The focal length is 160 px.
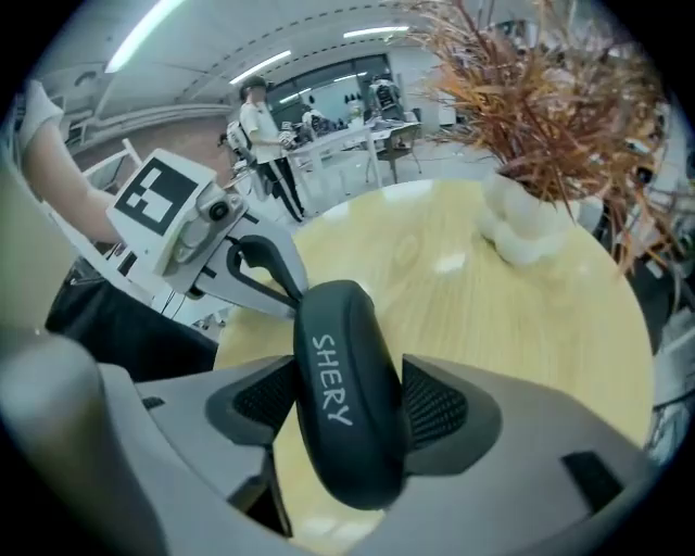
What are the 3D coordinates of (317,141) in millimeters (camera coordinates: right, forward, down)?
(-248, 1147, -1099)

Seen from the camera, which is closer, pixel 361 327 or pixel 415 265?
pixel 361 327

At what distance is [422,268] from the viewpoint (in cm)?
16.9

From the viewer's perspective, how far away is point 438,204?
22.9 cm

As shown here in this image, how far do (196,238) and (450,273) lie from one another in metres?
0.237

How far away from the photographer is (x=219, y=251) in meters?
0.122

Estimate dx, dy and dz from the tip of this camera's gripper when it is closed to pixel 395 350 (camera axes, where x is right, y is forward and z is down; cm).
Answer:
(4.8, 2.2, 1.3)

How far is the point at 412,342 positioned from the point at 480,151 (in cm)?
368.9

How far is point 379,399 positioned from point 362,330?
3.8 cm

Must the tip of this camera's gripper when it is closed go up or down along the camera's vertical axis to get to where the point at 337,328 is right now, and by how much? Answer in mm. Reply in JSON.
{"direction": "up", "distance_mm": 21}

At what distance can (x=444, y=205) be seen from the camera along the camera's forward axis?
0.735 ft

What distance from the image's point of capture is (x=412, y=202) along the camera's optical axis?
251 mm

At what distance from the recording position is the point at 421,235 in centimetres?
20.0

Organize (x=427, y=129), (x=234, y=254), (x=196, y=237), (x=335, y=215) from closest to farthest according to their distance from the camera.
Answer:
(x=196, y=237) → (x=234, y=254) → (x=335, y=215) → (x=427, y=129)

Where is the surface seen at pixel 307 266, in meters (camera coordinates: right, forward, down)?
(-0.056, 0.229, -0.009)

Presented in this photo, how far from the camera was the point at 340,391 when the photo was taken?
2.69 inches

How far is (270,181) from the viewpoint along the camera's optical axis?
1.374 meters

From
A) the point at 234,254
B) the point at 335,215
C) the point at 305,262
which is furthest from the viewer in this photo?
the point at 335,215

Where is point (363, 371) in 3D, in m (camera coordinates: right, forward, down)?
(0.008, 0.075, 0.050)

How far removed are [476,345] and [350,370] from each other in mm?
109

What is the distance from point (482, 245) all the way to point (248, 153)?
5.829 feet

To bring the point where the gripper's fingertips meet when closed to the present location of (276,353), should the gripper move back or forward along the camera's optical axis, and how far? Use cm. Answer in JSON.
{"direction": "forward", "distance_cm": 5.2}

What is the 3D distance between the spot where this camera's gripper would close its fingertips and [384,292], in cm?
8.2

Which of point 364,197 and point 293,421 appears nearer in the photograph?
point 293,421

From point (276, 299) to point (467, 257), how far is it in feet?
0.659

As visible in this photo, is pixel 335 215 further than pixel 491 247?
Yes

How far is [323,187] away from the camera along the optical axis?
118.4cm
